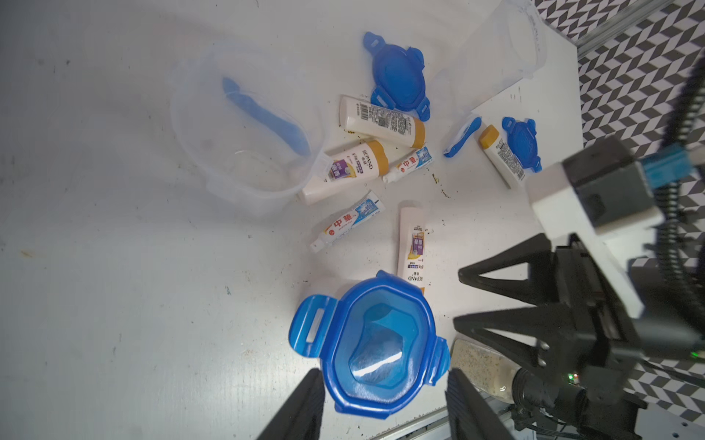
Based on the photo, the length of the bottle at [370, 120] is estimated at 12 cm.
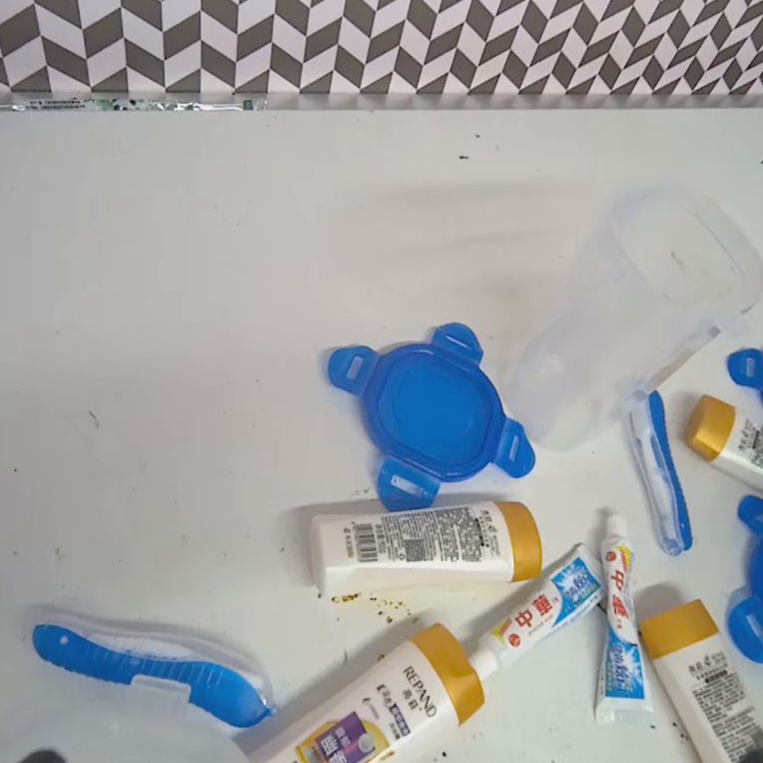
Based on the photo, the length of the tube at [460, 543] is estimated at 12 cm.
